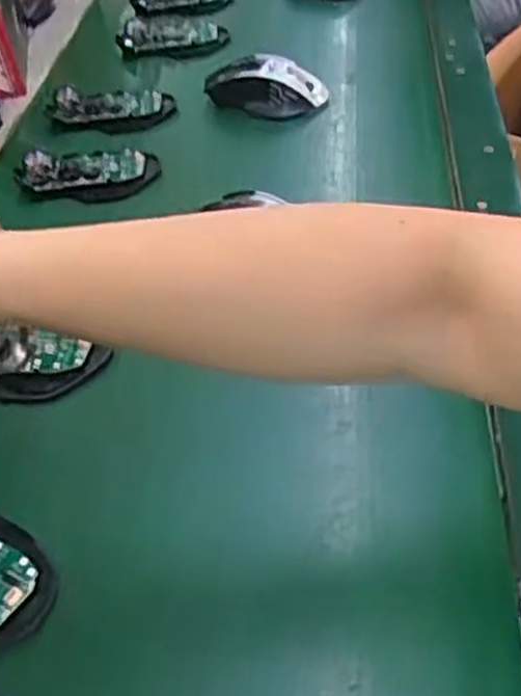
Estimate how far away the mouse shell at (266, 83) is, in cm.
77.8
